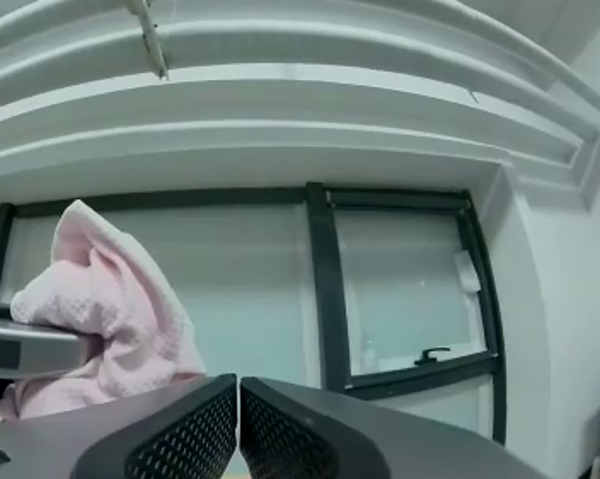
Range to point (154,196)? 41.5 in.
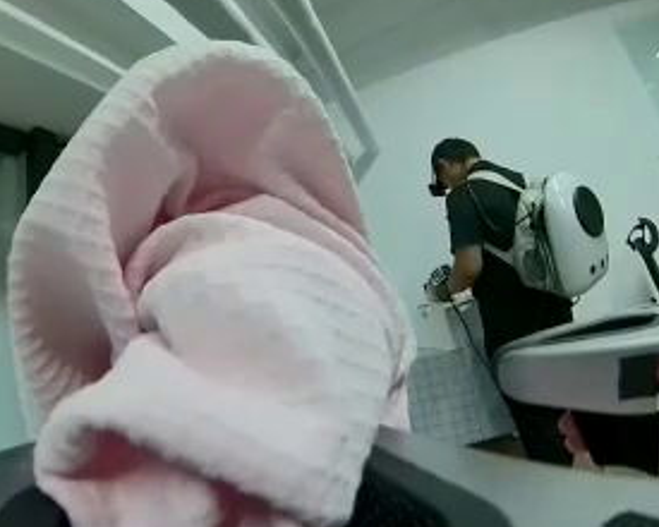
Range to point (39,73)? 22.9 in.
